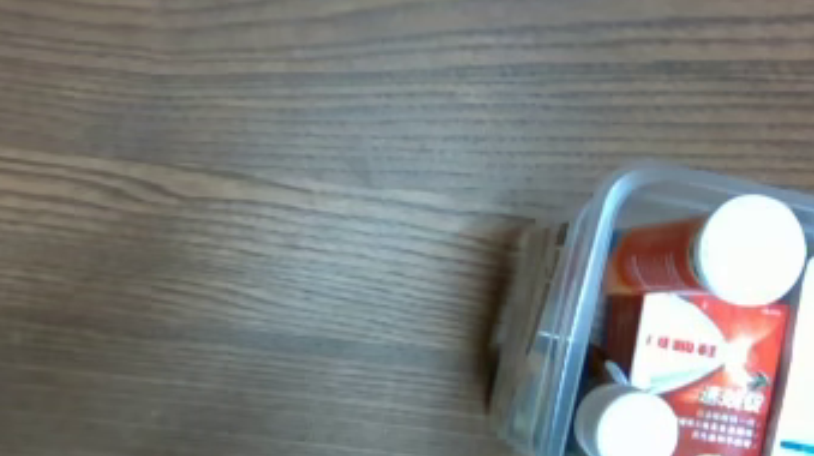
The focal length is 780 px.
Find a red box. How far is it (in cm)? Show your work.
Location: (692, 344)
Endpoints: (629, 378), (772, 398)
Size in pixels = √((772 - 629)² + (398 - 378)²) = 144 px
Actual size ≈ 6.8 cm
Distance from the camera = focal length · actual size / size in pixels = 780 · 6.8 / 144 = 36.8 cm
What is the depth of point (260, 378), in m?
0.368
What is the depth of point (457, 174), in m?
0.370
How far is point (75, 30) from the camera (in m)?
0.348
